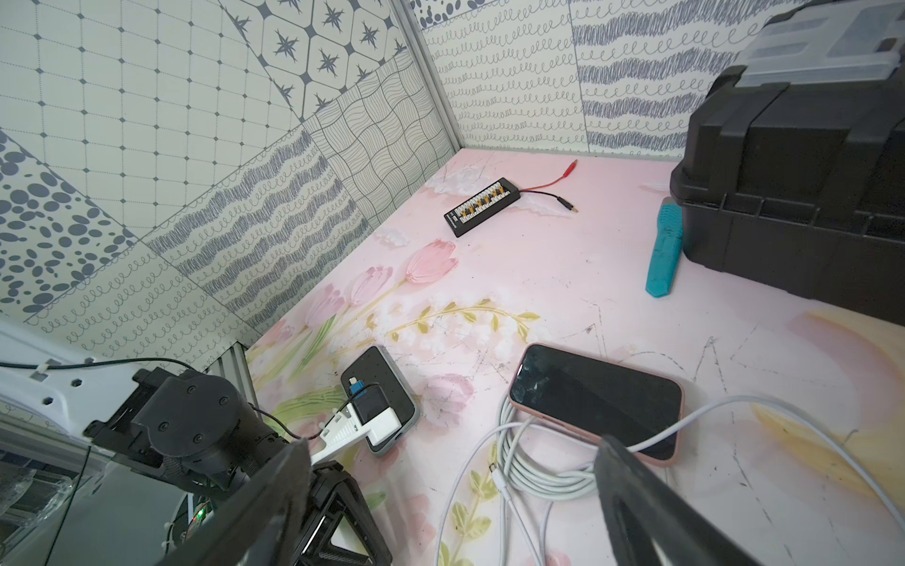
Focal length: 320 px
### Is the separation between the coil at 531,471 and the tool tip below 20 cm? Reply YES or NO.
NO

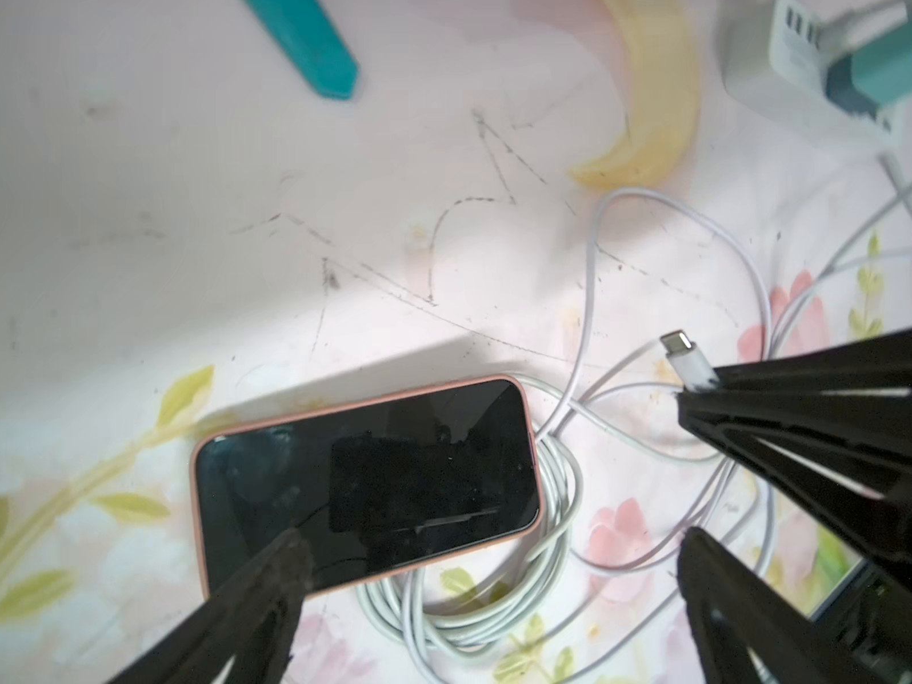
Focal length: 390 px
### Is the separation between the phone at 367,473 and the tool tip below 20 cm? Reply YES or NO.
YES

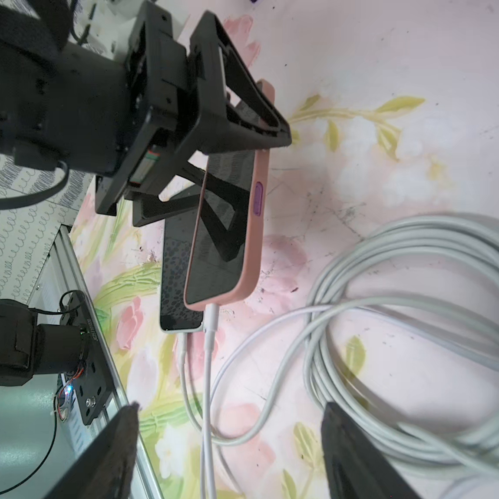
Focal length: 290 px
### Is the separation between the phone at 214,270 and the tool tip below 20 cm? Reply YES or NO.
YES

